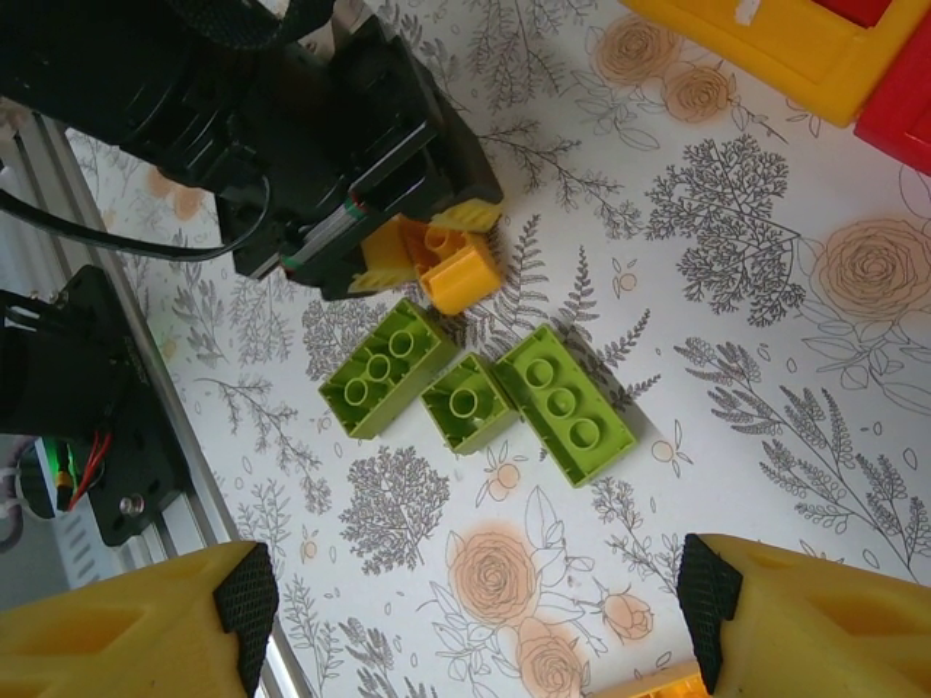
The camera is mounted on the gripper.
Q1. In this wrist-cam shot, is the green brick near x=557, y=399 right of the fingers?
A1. Yes.

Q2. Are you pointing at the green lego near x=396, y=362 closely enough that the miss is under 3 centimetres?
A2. No.

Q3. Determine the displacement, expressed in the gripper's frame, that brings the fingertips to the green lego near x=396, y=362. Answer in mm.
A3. The fingertips will meet the green lego near x=396, y=362 after a gripper-frame move of 34 millimetres to the left, 46 millimetres down and 167 millimetres forward.

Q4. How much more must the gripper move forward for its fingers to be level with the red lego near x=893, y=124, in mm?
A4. That'd be 128 millimetres.

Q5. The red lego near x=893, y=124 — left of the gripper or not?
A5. No.

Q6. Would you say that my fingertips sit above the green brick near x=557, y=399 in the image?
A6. No.

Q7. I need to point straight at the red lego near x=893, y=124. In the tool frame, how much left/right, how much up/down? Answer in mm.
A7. Aligning the claw with the red lego near x=893, y=124 in the gripper's own frame takes 140 millimetres to the right and 60 millimetres up.

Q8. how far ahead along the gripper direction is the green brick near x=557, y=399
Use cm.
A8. 14.1 centimetres along the approach axis.

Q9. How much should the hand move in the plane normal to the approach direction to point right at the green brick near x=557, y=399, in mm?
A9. Shift 37 millimetres to the right and 50 millimetres down.

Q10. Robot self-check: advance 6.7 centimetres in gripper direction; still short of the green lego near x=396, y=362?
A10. Yes.

